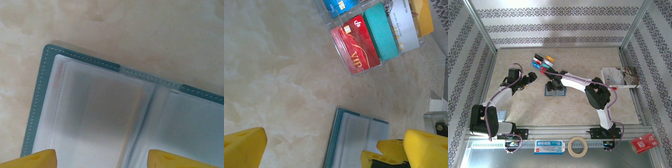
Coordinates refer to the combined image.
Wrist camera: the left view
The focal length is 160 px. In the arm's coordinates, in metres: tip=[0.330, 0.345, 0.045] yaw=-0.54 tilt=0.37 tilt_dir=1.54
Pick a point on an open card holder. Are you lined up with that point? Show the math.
Open card holder: pixel (93, 115)
Where the gripper would land: (109, 136)
Offset right in the image: about -0.012 m
Offset up in the image: about 0.016 m
Image right, in the arm's axes = (cos(yaw), sin(yaw)) = (cos(-0.54), sin(-0.54)) = (0.858, -0.514)
Image up, in the arm's axes = (-sin(yaw), cos(yaw)) = (0.514, 0.858)
Move = offset right * image right + offset up * image up = -0.012 * (0.858, -0.514) + 0.016 * (0.514, 0.858) = (-0.002, 0.020) m
Target = tip + move = (0.330, 0.345) + (-0.002, 0.020) = (0.328, 0.365) m
Distance to move = sqrt((-0.002)^2 + 0.020^2) = 0.02010 m
Lined up (within 0.02 m)? 0.02010 >= 0.02, so no
